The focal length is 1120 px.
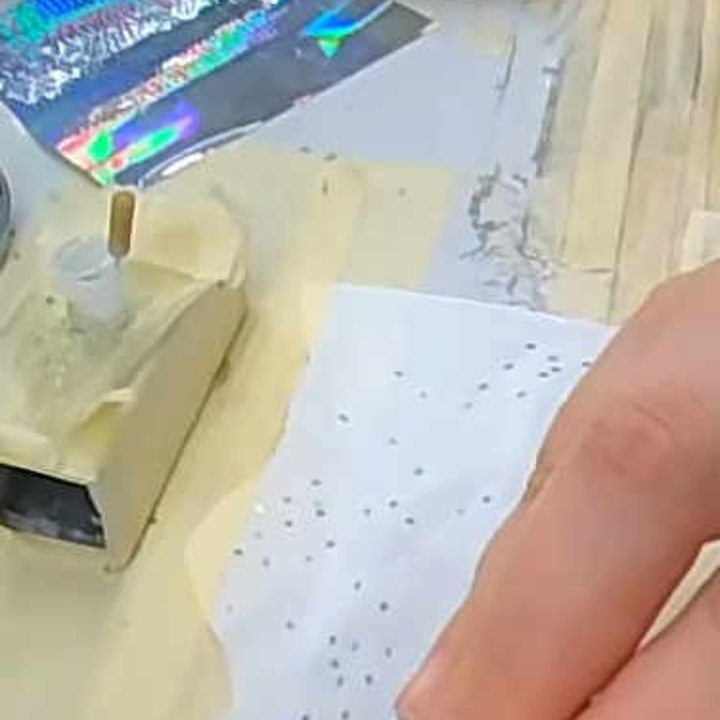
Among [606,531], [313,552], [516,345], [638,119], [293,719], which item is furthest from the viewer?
[638,119]

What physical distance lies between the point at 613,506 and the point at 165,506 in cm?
14.5

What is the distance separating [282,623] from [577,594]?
0.116 m

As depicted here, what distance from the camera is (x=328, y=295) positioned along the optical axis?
28.3 cm

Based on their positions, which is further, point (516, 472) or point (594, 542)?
point (516, 472)

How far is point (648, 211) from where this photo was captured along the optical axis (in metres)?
0.298

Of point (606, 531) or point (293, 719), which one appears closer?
point (606, 531)

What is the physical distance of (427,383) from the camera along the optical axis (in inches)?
10.39

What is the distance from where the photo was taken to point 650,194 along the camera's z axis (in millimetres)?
303

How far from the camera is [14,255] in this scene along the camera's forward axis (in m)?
0.301

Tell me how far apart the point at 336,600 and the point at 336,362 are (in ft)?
0.208

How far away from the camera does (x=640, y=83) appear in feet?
1.082

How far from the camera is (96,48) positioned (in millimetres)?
363

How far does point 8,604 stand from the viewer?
23.2 centimetres

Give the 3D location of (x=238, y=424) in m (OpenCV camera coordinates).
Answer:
(-0.028, 0.015, 0.259)

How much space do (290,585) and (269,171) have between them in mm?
133

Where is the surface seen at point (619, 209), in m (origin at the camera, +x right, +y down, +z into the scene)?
(0.070, -0.041, 0.299)

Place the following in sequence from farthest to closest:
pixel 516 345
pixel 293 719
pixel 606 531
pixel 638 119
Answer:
pixel 638 119 > pixel 516 345 > pixel 293 719 > pixel 606 531

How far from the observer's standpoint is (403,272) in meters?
0.289

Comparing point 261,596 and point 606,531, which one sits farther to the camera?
point 261,596

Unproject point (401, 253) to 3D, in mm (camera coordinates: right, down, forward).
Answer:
(11, -28, 294)

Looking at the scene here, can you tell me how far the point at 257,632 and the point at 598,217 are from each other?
14.5cm

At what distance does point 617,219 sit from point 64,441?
15.9 cm
